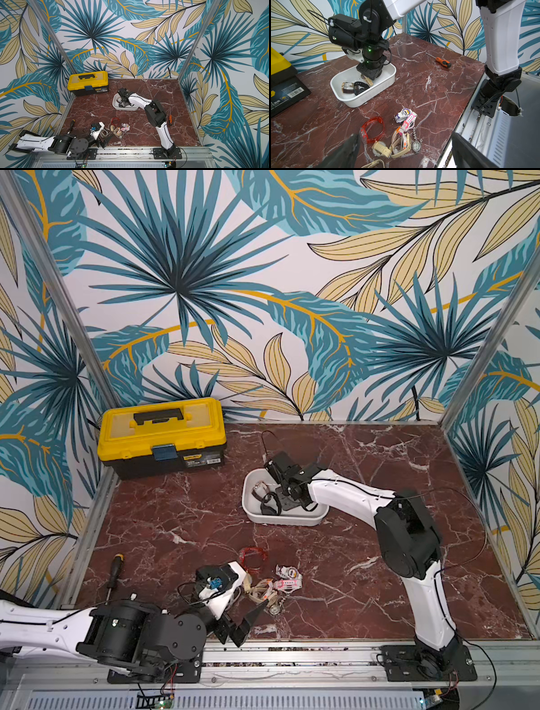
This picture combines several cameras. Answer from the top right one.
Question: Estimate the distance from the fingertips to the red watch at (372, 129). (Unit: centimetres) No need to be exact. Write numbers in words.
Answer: Twenty-six centimetres.

